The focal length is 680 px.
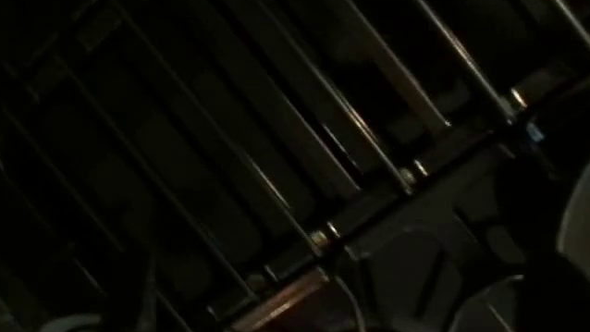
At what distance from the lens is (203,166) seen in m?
0.441

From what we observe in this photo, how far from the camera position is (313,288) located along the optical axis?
0.442 meters

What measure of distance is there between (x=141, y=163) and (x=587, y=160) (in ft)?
0.846

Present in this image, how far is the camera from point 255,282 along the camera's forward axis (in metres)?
0.446

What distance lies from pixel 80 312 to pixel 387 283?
21.7cm

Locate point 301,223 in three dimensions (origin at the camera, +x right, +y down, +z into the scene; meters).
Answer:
(0.003, 0.037, 0.435)

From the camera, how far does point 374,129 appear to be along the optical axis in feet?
1.379

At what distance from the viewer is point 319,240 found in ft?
1.421

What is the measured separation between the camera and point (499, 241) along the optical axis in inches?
16.63

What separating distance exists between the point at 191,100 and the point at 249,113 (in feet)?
0.124

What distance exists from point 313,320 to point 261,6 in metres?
0.206

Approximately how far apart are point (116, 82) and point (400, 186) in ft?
0.634

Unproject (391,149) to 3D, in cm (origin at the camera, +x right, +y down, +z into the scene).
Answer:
(5.7, -1.0, 42.1)

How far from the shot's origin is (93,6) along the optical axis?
0.424 meters

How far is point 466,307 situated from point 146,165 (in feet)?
0.729

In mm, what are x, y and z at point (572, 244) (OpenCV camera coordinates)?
(136, 40, 356)

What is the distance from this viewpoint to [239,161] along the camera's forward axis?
436mm

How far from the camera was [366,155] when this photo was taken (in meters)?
0.422
